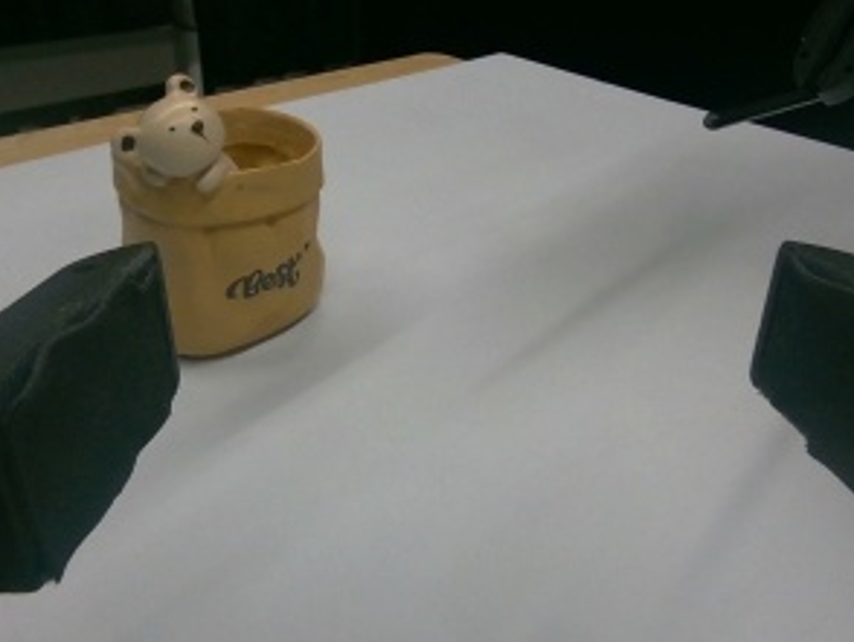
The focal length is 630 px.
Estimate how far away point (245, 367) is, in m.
0.25
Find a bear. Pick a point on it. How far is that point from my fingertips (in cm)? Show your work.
Where the fingertips would meet: at (449, 266), depth ≈ 10.8 cm
Bear: at (169, 149), depth ≈ 19.5 cm
Forward = object depth - fingertip depth = 19.5 - 10.8 = 8.7 cm
Right of the fingertips ≈ -8.3 cm
Down from the fingertips ≈ -4.0 cm
Straight-line distance = √(forward² + right² + down²) = √(8.7² + (-8.3)² + (-4.0)²) = 12.7 cm
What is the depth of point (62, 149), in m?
0.45
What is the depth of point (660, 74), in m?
1.02
